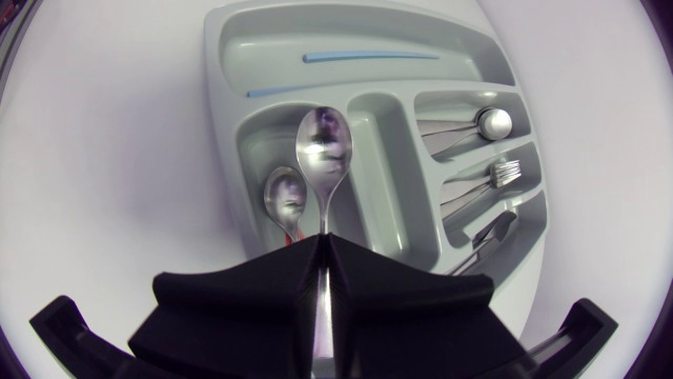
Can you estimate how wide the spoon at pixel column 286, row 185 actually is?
about 2.5 centimetres
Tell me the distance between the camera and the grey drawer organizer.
about 14.7 centimetres
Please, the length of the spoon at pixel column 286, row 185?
about 3.6 centimetres
